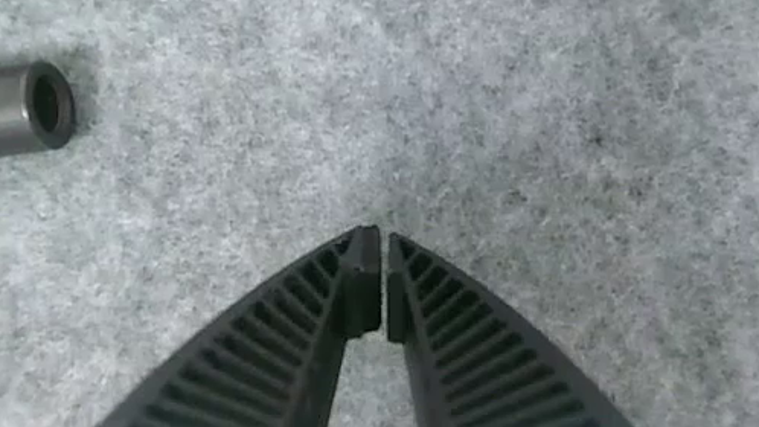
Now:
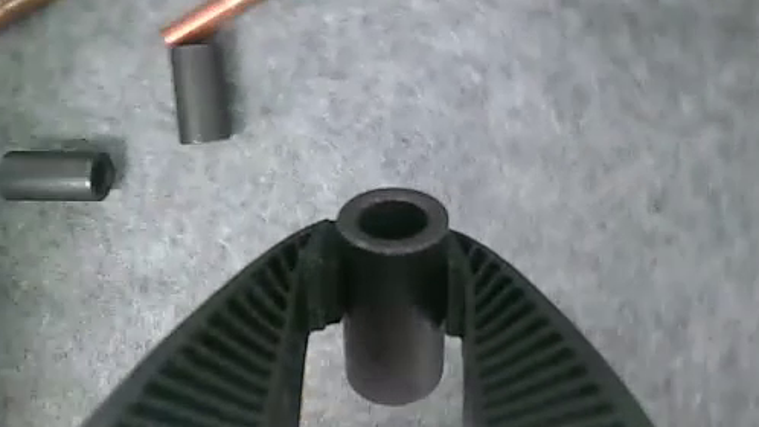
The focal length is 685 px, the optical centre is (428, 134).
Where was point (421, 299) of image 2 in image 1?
moved
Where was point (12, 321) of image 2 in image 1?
out of view
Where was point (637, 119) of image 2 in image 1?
[521, 0]
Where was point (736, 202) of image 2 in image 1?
[727, 92]
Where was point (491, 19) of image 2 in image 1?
out of view
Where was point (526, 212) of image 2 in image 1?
[378, 203]
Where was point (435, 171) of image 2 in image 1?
[205, 173]
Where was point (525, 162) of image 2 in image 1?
[354, 118]
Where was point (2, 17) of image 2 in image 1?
out of view
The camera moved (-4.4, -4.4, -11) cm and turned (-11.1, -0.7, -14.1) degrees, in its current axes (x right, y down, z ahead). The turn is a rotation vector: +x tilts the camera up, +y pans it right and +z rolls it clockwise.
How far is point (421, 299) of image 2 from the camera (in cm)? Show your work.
Match in image 1: it moved, so can't triangulate
Depth ≈ 12.3 cm
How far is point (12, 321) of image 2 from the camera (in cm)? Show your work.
Match in image 1: out of view, so can't triangulate
Depth ≈ 26.1 cm
